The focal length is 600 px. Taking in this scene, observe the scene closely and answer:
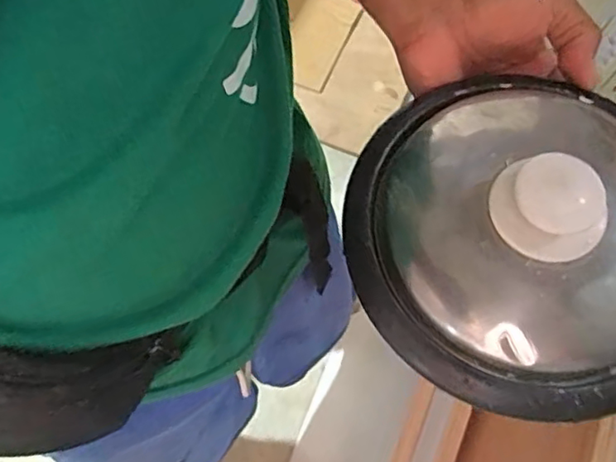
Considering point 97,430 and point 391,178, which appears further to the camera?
point 97,430

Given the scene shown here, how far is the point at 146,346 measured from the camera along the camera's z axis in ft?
1.182

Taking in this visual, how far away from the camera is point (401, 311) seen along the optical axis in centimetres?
30.8

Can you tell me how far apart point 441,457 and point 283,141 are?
0.416 m

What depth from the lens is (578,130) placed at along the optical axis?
1.141ft

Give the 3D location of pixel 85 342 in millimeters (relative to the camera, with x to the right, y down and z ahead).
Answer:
(-125, 63, 339)

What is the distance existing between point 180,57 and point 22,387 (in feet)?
0.650

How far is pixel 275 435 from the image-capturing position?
1.210 meters

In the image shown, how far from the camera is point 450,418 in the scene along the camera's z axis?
62.3 cm

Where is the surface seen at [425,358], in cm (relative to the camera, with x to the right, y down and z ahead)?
(6.0, 6.5, 30.3)

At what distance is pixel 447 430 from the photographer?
2.039ft

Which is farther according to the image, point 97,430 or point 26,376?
point 97,430

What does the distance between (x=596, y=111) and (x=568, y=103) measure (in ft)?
0.055

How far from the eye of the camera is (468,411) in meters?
0.608

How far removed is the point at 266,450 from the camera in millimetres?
1202

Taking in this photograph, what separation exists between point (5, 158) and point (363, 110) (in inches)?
46.20

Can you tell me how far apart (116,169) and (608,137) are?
265 millimetres

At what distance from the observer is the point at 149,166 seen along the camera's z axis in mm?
271

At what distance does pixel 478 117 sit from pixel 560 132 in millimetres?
63

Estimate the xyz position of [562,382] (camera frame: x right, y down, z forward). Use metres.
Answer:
(0.126, 0.074, 0.292)
